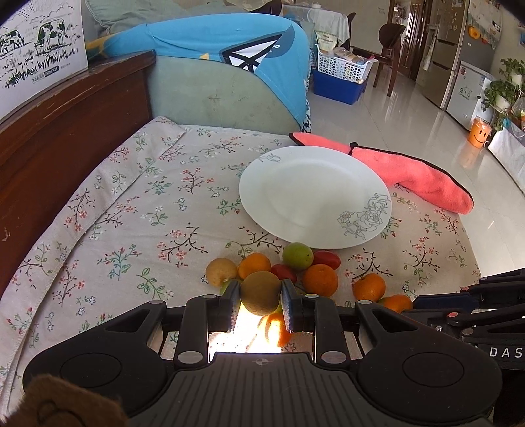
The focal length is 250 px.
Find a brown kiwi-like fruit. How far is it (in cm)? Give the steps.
Location: (260, 292)
Opposite edges: (257, 315), (262, 270)
Apparent size = sqrt((262 - 257)^2 + (315 - 270)^2) = 45 px
Physical size: about 2.8 cm
Distance = focal length * physical size / apparent size = 250 * 2.8 / 45 = 15.6 cm
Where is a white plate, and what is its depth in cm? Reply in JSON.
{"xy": [315, 196], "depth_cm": 32.2}
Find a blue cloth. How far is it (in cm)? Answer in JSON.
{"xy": [219, 34], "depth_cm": 32.9}
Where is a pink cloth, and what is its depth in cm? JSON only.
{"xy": [410, 171], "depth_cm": 33.0}
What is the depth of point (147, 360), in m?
0.055
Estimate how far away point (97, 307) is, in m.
0.199
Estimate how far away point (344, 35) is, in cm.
176.6
